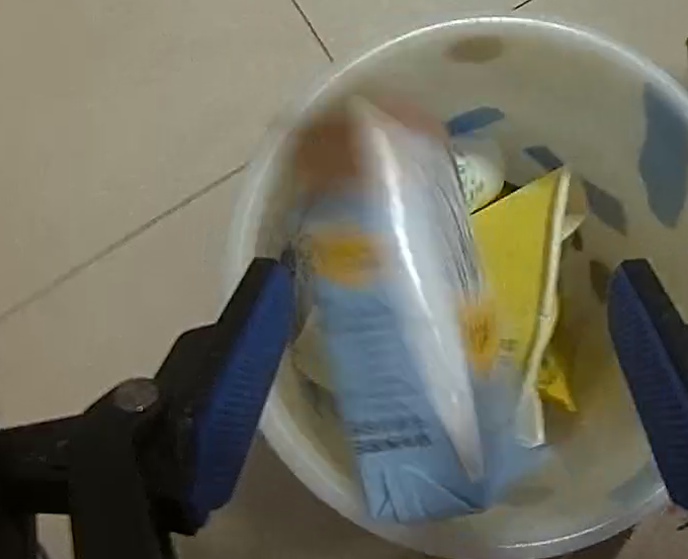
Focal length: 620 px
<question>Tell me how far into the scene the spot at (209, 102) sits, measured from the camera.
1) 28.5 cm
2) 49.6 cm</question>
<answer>2)</answer>
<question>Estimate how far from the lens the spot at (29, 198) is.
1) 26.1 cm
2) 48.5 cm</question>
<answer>2)</answer>
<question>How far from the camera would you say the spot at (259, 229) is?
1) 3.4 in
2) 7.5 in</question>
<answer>2)</answer>
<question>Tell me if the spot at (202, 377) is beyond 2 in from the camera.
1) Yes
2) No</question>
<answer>1)</answer>
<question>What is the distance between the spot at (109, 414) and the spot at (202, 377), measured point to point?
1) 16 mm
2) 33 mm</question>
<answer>1)</answer>
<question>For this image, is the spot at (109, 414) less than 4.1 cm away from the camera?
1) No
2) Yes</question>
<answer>1)</answer>
